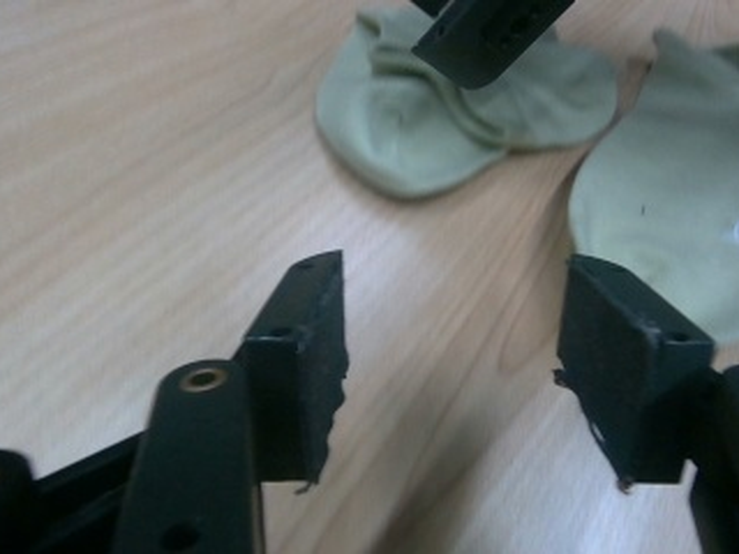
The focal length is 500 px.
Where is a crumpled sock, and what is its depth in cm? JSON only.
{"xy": [428, 118], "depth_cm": 18.2}
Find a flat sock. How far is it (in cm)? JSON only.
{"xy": [714, 220], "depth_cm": 17.1}
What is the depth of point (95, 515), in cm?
6.0
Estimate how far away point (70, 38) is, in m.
0.190
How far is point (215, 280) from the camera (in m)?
0.139
